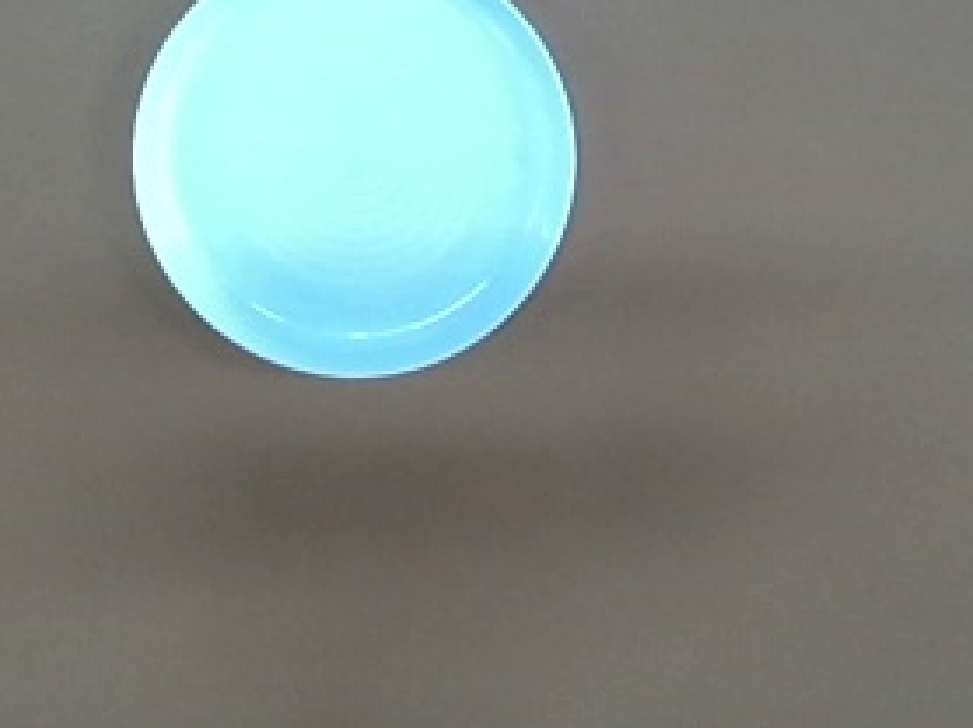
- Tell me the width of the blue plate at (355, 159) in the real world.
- 18.5 cm
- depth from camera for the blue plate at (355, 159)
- 58.0 cm
